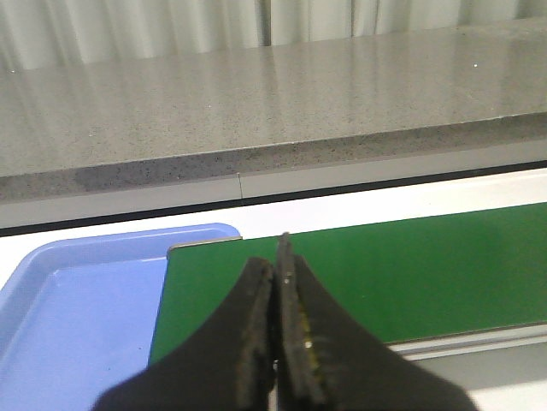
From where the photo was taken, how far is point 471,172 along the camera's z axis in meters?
0.63

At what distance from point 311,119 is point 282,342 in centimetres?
59.0

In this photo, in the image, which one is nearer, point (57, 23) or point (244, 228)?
point (244, 228)

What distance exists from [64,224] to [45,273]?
119mm

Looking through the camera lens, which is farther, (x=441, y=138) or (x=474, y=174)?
(x=474, y=174)

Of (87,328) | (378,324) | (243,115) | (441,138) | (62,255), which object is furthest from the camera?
(243,115)

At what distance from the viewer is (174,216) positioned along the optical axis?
0.62m

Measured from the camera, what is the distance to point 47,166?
22.84 inches

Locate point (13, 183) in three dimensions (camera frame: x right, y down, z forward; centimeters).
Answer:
(-35.4, -0.4, 57.4)

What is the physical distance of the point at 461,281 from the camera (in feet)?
1.19

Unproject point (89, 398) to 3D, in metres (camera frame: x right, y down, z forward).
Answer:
(-0.163, 0.187, 0.373)

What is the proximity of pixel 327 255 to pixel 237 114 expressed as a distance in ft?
1.20

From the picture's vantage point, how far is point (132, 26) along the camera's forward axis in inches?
42.32

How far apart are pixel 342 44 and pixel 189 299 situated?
0.88m

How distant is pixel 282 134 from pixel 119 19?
0.71 metres

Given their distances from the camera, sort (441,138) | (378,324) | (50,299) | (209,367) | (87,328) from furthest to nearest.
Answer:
(441,138)
(50,299)
(87,328)
(378,324)
(209,367)

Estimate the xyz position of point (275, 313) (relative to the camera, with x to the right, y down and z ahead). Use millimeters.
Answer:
(0, 29, 96)

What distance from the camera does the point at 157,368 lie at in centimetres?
6.3

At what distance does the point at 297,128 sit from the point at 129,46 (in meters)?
0.69

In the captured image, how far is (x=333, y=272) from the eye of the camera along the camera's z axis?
38.8 cm

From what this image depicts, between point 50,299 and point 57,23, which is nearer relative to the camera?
point 50,299

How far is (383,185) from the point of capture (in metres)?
0.63

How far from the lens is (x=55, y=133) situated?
69.1cm
